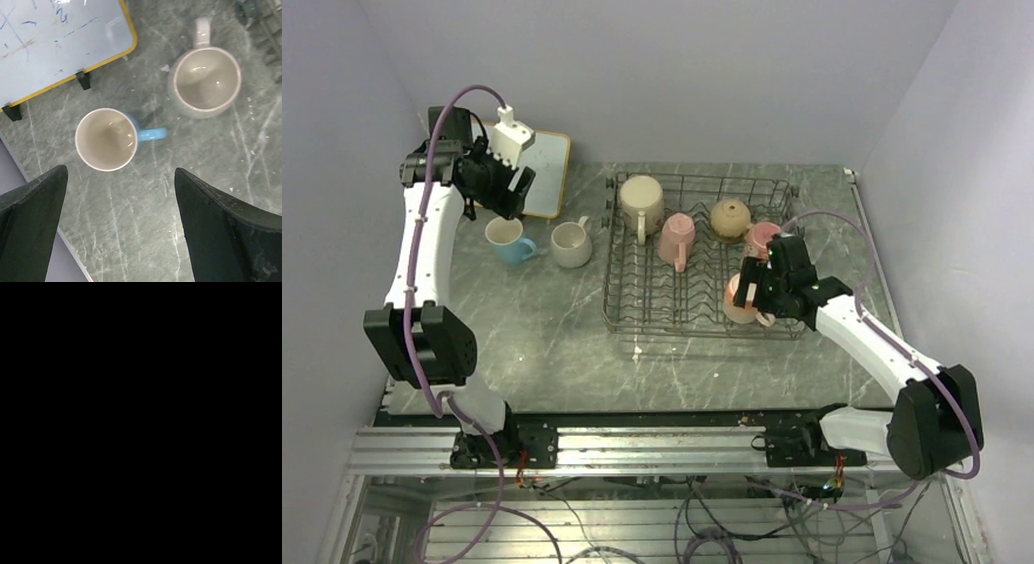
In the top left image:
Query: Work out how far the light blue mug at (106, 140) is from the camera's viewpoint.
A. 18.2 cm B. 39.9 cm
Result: B. 39.9 cm
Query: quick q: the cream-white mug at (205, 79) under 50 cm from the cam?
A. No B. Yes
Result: B. Yes
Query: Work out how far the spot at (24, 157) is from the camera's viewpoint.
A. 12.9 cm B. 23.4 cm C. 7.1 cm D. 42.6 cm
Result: D. 42.6 cm
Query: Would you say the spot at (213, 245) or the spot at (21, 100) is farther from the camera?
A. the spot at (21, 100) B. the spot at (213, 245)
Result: A. the spot at (21, 100)
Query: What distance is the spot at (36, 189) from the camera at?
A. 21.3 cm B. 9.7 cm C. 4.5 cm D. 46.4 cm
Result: B. 9.7 cm
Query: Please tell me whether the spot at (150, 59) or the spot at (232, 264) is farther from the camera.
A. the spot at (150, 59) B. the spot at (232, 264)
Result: A. the spot at (150, 59)
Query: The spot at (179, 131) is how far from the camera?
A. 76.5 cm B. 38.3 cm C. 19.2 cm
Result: B. 38.3 cm
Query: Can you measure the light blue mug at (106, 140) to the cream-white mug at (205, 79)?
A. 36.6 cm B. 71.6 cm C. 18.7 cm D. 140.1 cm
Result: C. 18.7 cm
